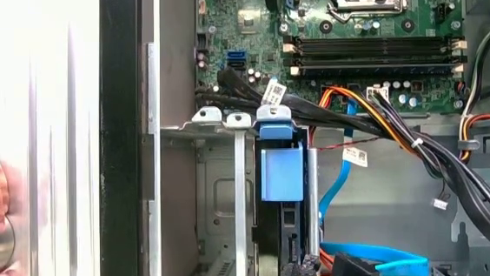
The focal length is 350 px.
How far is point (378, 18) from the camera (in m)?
0.31
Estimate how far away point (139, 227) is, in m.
0.16
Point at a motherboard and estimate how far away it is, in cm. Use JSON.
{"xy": [309, 9], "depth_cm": 31.6}
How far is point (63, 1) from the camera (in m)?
0.34
